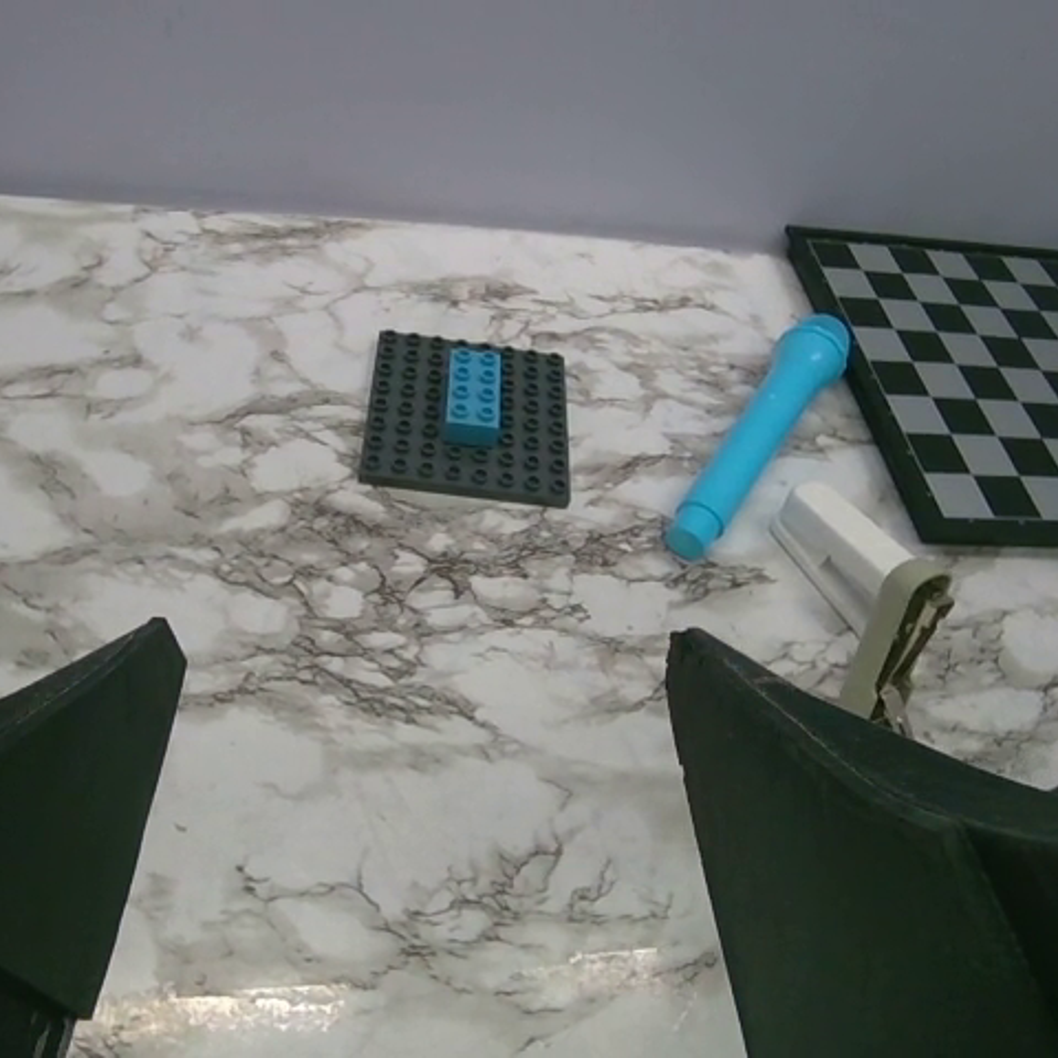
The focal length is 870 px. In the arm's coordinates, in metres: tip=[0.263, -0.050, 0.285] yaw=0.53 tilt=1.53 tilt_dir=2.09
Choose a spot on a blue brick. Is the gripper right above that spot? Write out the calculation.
Blue brick: at (477, 373)
Where the gripper would land: (347, 973)
Error right in the image ≈ 0.055 m
Error up in the image ≈ 0.336 m
Image right, in the arm's axes = (cos(yaw), sin(yaw)) = (cos(0.53), sin(0.53)) = (0.863, 0.506)
Image up, in the arm's axes = (-sin(yaw), cos(yaw)) = (-0.506, 0.863)
Move = error right × image right + error up × image up = 0.055 × (0.863, 0.506) + 0.336 × (-0.506, 0.863) = (-0.123, 0.318) m
Goal = tip + move = (0.263, -0.050) + (-0.123, 0.318) = (0.140, 0.268) m
Length of the move = √((-0.123)² + 0.318²) = 0.341 m
Lined up (within 0.02 m)? 0.341 ≥ 0.02, so no
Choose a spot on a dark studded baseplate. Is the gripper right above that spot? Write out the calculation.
Dark studded baseplate: at (525, 468)
Where the gripper would land: (347, 973)
Error right in the image ≈ 0.088 m
Error up in the image ≈ 0.281 m
Image right, in the arm's axes = (cos(yaw), sin(yaw)) = (cos(0.53), sin(0.53)) = (0.863, 0.506)
Image up, in the arm's axes = (-sin(yaw), cos(yaw)) = (-0.506, 0.863)
Move = error right × image right + error up × image up = 0.088 × (0.863, 0.506) + 0.281 × (-0.506, 0.863) = (-0.066, 0.287) m
Goal = tip + move = (0.263, -0.050) + (-0.066, 0.287) = (0.197, 0.237) m
Length of the move = √((-0.066)² + 0.287²) = 0.294 m
Lined up (within 0.02 m)? 0.294 ≥ 0.02, so no
